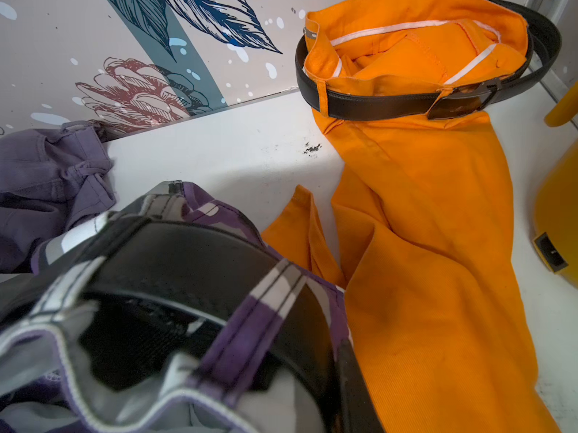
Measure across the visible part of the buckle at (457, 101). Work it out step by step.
Actual span ≈ 8.5 cm
Opposite edges: (429, 109), (496, 92)
Span in pixels = √((496 - 429)² + (109 - 92)²) = 69 px
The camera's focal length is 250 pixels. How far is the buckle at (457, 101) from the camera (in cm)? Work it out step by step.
Depth = focal length · actual span / span in pixels = 250 · 8.5 / 69 = 30.8 cm
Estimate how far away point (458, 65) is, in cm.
32.7
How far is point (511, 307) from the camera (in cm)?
19.0
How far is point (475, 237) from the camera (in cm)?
21.6
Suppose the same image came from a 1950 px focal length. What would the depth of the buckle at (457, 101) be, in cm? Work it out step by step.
Depth = focal length · actual span / span in pixels = 1950 · 8.5 / 69 = 240.2 cm
